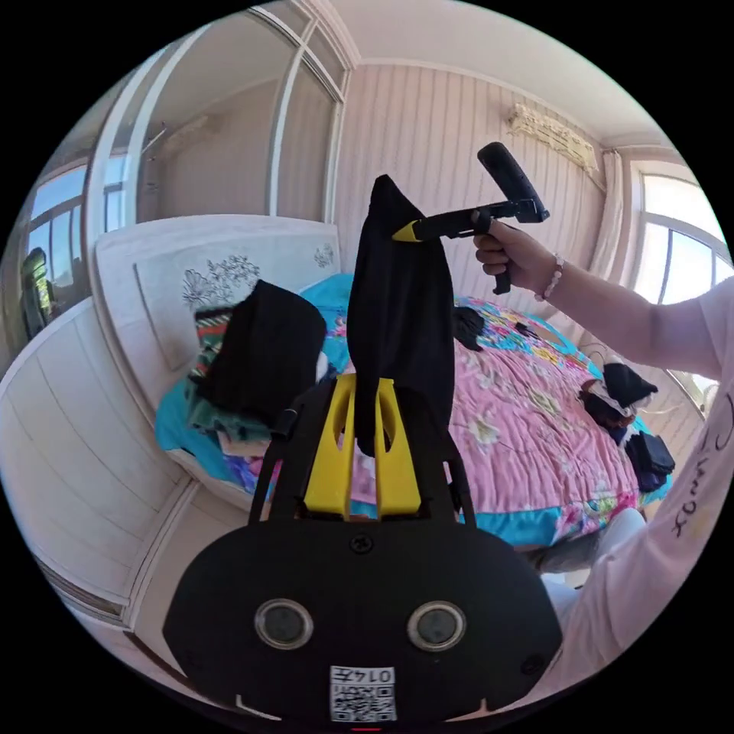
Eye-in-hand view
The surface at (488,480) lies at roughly 16.1 in from the camera.
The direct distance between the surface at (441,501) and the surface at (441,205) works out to 84.7 in.
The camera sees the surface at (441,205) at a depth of 57.8 in.
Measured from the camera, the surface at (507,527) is 13.3 in away.
